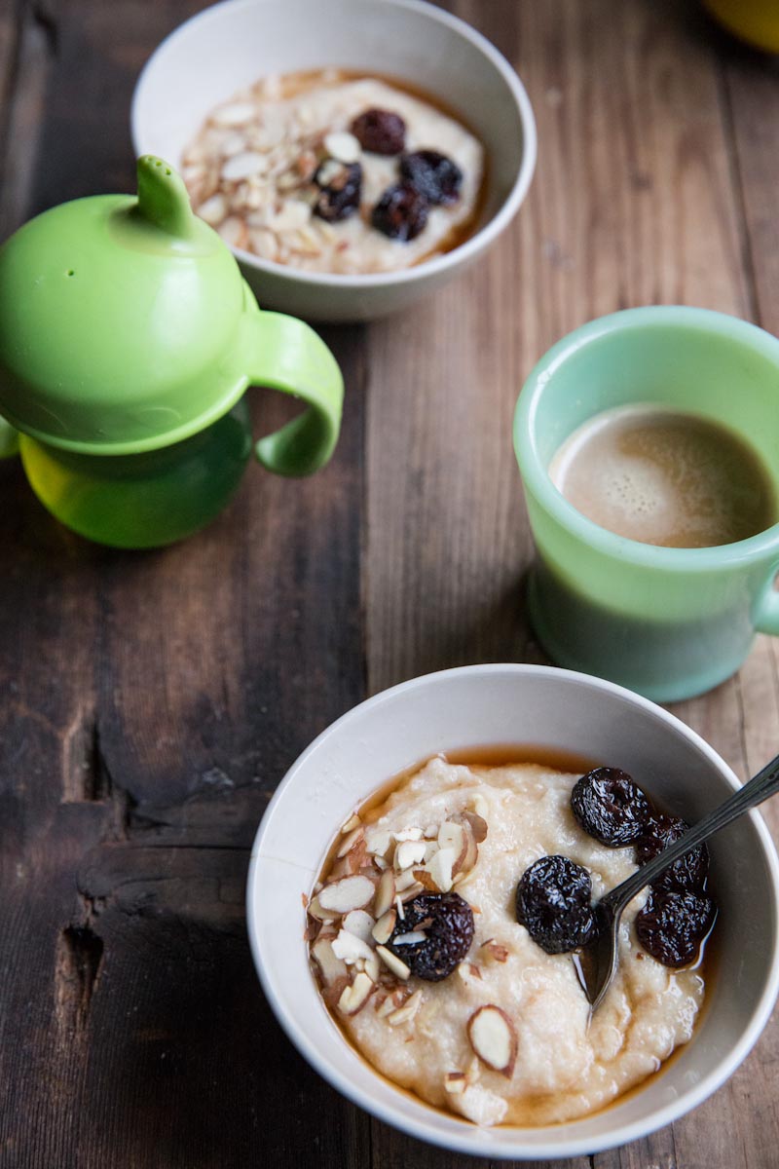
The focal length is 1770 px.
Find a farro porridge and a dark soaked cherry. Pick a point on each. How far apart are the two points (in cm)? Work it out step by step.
Farro porridge: at (490, 966), depth ≈ 44.1 cm
Dark soaked cherry: at (556, 904), depth ≈ 44.5 cm
Offset across the image ≈ 2.3 cm
Depth offset = 44.5 − 44.1 = 0.4 cm
Straight-line distance = √(offset across the image² + depth offset²) = √(2.3² + 0.4²) = 2.3 cm
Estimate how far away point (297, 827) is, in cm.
45.8
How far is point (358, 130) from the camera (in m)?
0.585
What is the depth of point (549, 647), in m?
0.528
